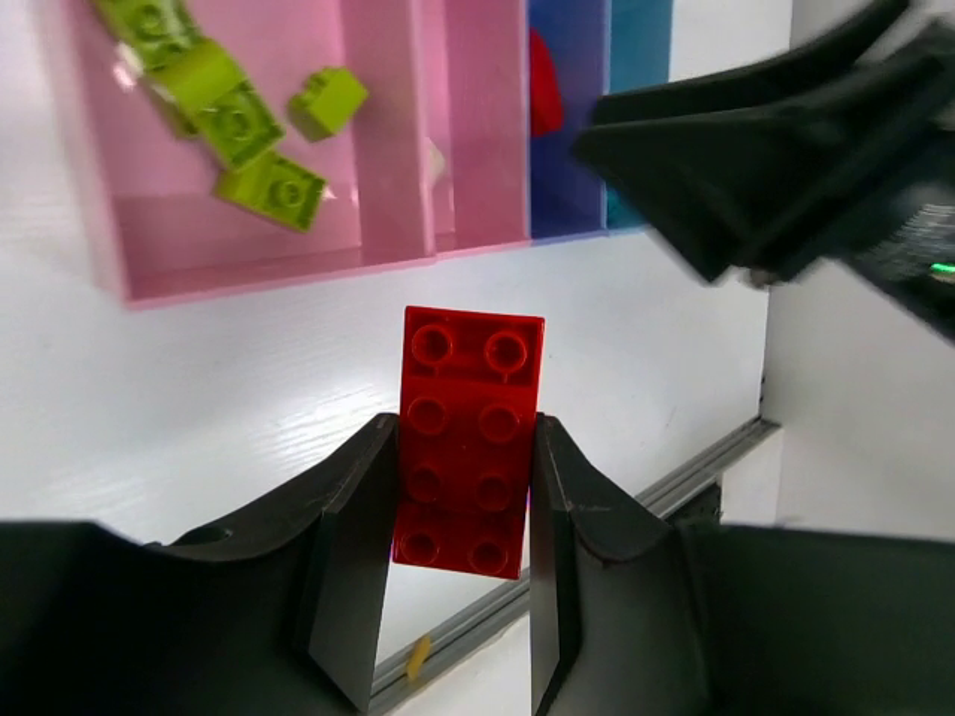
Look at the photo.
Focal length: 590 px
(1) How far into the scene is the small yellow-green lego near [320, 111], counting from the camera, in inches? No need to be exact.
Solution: That's 12 in.
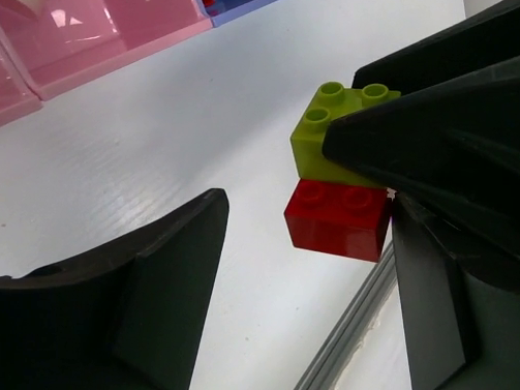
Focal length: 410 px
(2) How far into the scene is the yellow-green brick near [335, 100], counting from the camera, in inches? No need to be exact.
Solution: That's 6 in.
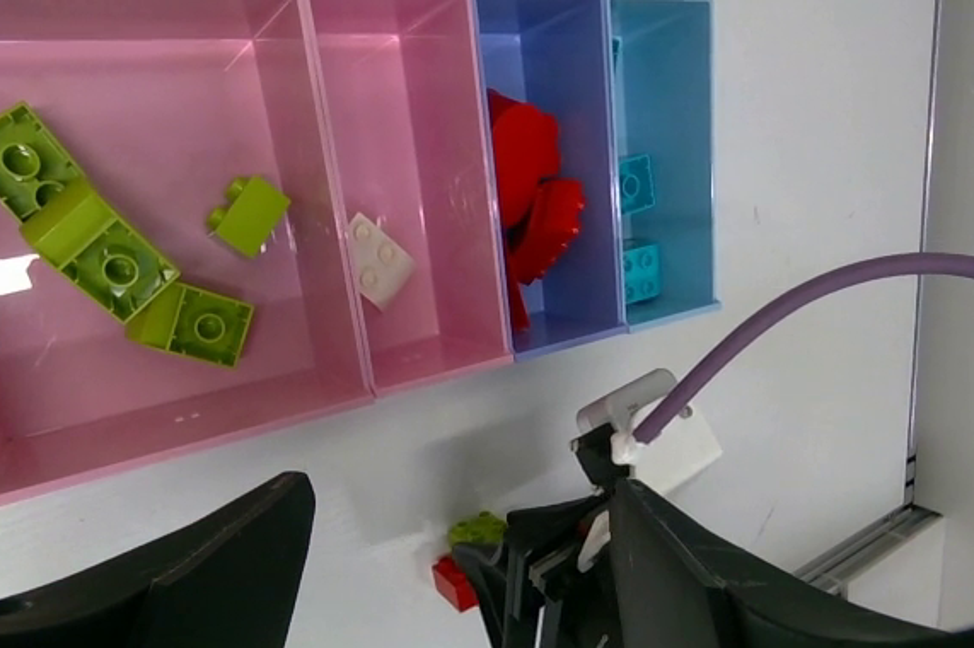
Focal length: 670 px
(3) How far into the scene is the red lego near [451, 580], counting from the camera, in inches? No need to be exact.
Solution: That's 16 in.
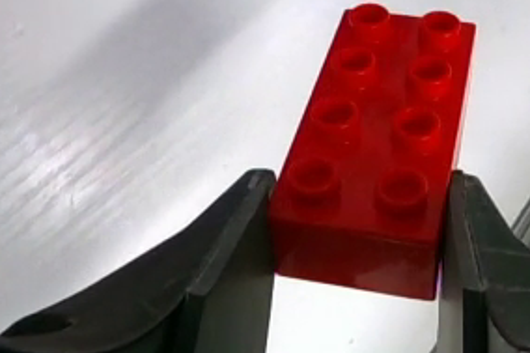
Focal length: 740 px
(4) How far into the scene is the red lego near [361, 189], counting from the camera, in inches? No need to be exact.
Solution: That's 5 in.
